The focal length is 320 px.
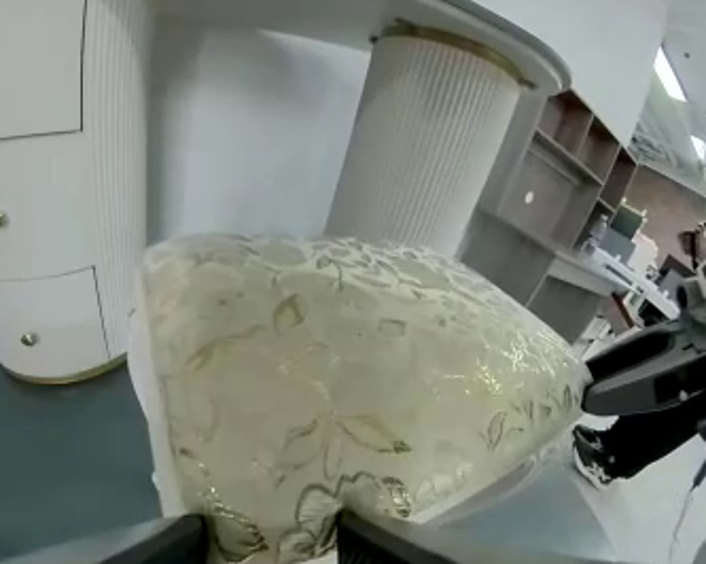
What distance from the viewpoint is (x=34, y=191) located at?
0.261 metres

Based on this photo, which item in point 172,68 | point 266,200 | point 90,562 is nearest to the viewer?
point 90,562

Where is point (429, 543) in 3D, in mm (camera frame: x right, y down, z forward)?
(27, 73, 75)

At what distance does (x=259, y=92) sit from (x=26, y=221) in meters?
0.605

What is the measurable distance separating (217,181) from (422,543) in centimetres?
85.7

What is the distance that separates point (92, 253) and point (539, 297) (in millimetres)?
1178

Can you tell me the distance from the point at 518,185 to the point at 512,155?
0.133 m

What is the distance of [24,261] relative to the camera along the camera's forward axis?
272 mm

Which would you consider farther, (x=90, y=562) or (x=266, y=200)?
(x=266, y=200)

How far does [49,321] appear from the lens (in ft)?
1.020

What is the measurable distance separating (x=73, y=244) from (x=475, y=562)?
47.4 cm

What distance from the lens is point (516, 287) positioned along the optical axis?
1.041 m

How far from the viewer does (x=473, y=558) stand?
6.6 centimetres

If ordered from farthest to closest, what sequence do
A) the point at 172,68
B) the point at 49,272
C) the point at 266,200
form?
the point at 266,200, the point at 172,68, the point at 49,272

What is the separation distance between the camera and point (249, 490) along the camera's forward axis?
9.5 cm

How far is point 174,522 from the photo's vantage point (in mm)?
73

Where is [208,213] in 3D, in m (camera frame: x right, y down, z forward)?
(-0.372, -0.197, 0.804)

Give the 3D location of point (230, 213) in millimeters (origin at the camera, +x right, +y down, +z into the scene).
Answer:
(-321, -196, 830)

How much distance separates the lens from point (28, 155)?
0.792 ft

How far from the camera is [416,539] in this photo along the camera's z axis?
3.07 inches

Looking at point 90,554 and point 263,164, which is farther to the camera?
point 263,164

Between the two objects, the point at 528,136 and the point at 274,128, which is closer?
the point at 274,128

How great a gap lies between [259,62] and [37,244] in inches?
24.93
